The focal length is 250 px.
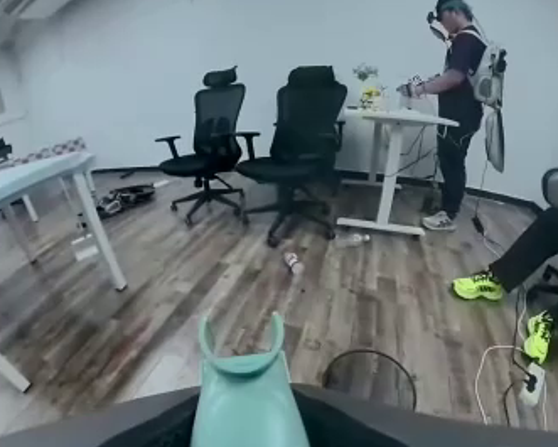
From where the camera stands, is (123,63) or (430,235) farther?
(123,63)

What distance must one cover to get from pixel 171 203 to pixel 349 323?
6.612 ft

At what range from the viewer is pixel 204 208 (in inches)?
87.16

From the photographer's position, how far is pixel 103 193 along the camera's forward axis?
2945 mm

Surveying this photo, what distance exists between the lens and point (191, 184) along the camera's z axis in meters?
2.849

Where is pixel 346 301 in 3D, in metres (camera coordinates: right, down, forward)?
(0.330, 0.366, 1.178)

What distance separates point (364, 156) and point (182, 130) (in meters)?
2.321

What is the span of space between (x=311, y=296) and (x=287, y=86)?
5.233ft

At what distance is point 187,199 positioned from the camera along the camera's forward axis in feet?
7.173

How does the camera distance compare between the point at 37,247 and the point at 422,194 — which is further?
the point at 422,194

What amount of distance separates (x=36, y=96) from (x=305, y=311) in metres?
6.286

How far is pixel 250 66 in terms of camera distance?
105.39 inches

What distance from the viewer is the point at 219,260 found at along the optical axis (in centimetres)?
149.1

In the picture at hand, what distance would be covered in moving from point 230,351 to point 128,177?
355.7cm

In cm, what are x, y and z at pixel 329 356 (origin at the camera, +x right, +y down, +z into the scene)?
(20.8, 51.2, 90.5)

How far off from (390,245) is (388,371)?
0.942 meters

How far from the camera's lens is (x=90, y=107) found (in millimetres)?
3444

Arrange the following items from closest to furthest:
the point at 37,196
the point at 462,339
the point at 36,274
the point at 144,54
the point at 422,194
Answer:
the point at 462,339, the point at 36,274, the point at 422,194, the point at 144,54, the point at 37,196

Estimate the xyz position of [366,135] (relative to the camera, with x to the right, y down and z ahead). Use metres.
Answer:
(0.928, -0.934, 2.652)

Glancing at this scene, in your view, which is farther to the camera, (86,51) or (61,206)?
(86,51)

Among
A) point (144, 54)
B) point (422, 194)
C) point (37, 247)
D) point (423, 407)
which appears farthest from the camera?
point (144, 54)

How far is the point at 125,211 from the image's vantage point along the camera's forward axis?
2.261 m

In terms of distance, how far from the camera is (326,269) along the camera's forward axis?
1.410 meters
